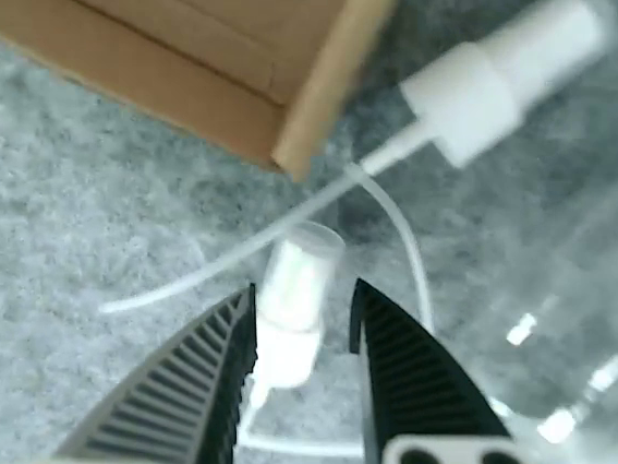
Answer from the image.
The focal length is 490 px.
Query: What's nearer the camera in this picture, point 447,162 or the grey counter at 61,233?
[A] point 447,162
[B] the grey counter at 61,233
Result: A
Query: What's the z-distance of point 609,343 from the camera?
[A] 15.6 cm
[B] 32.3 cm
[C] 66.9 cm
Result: A
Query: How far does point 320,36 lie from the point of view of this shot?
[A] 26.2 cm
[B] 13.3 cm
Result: B
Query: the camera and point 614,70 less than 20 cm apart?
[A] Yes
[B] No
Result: A
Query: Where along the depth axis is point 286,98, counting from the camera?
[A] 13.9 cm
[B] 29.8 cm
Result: A
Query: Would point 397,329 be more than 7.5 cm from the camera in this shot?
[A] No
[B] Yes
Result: B
